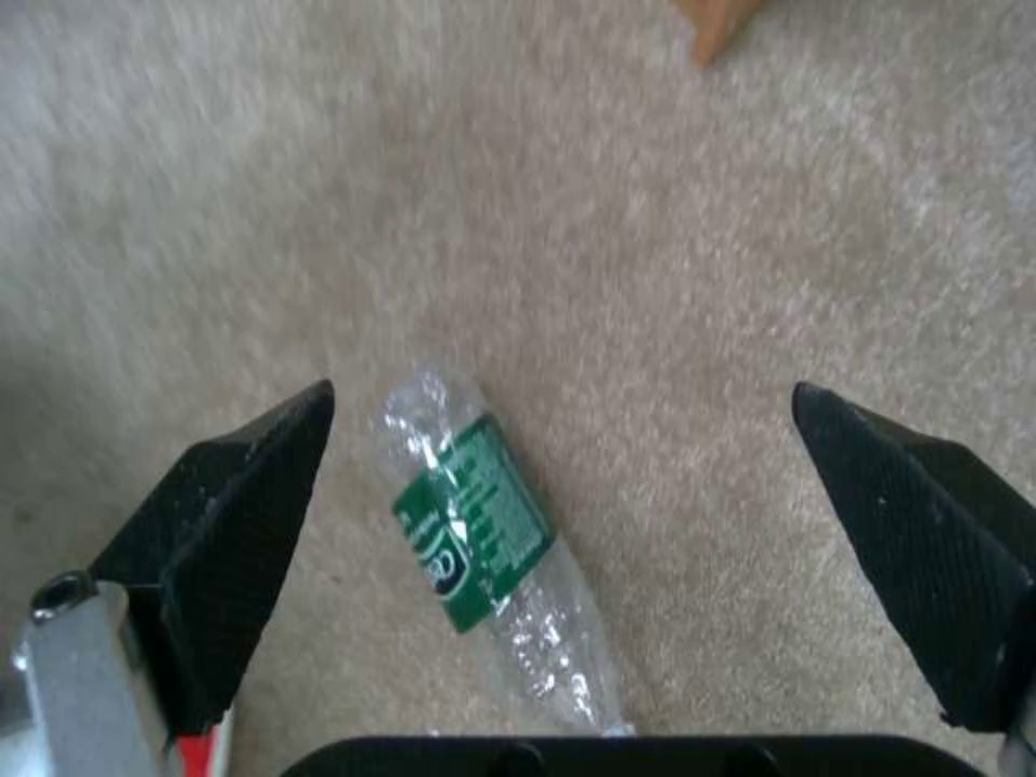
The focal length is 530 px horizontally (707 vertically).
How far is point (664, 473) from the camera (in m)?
0.329
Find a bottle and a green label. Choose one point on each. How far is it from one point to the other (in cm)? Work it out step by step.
Bottle: pixel (508, 581), depth ≈ 29.2 cm
Green label: pixel (476, 530), depth ≈ 29.2 cm
Offset across the image ≈ 2.8 cm
Depth offset = 29.2 − 29.2 = 0.0 cm
Distance = √(offset across the image² + depth offset²) = √(2.8² + 0.0²) = 2.8 cm
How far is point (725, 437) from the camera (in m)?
0.333
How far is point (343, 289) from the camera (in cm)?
36.1
